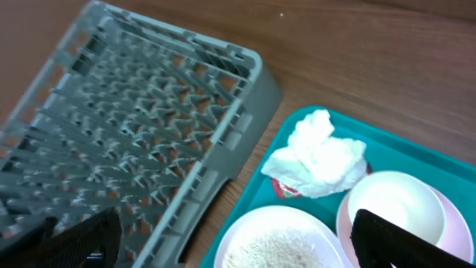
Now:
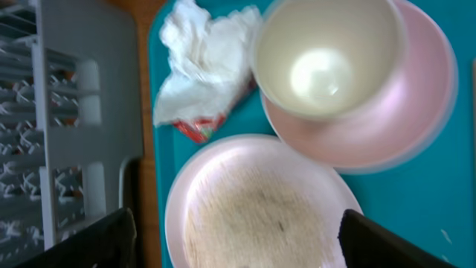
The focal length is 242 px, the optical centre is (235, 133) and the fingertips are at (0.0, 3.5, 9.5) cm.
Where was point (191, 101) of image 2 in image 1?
[292, 174]
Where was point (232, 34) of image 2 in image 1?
[342, 154]
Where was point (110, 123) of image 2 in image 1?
[235, 153]
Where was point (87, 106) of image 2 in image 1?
[233, 137]
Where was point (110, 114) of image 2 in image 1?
[239, 147]
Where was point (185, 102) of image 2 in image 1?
[287, 170]
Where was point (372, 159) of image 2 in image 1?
out of view
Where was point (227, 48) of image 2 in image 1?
[333, 160]
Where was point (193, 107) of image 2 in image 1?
[293, 181]
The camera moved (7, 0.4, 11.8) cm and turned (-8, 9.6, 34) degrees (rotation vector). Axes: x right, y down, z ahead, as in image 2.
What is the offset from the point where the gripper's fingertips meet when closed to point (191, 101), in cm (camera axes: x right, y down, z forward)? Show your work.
Same point in image 1: (292, 174)
Lens distortion: small
Without the rotation = (292, 174) rotated by (8, -9.6, -34) degrees = (255, 115)
Disparity in x = 255 - 191 = 64 px
Pixels from centre = 255 - 235 = 20 px
Depth = (focal length * move right - pixels from centre * move ahead) / disparity = (242 * 7 - 20 * 11.8) / 64 = (1694 - 236) / 64 = 1458 / 64 = 22.8 cm
Right of the camera = (x - centre x) * depth / focal length = (191 - 235) * 22.8 / 242 = -4.1 cm
Down from the camera = (y - centre y) * depth / focal length = (101 - 133) * 22.8 / 242 = -3.0 cm
From the fingertips = (right, down, depth) - fingertips = (-4.1, -3.0, 22.8) - (0.0, 3.5, 9.5) = (-4.1, -6.5, 13.3) cm
If I closed now, would that point be between the fingertips? no
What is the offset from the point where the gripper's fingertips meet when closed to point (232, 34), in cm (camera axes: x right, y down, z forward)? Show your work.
Same point in image 1: (342, 154)
Lens distortion: small
Without the rotation = (342, 154) rotated by (8, -9.6, -34) degrees = (284, 72)
Disparity in x = 284 - 232 = 52 px
Pixels from centre = 284 - 235 = 49 px
Depth = (focal length * move right - pixels from centre * move ahead) / disparity = (242 * 7 - 49 * 11.8) / 52 = (1694 - 578.2) / 52 = 1115.8 / 52 = 21.5 cm
Right of the camera = (x - centre x) * depth / focal length = (232 - 235) * 21.5 / 242 = -0.3 cm
Down from the camera = (y - centre y) * depth / focal length = (34 - 133) * 21.5 / 242 = -8.8 cm
From the fingertips = (right, down, depth) - fingertips = (-0.3, -8.8, 21.5) - (0.0, 3.5, 9.5) = (-0.3, -12.3, 12.0) cm
If I closed now, would that point be between the fingertips? no
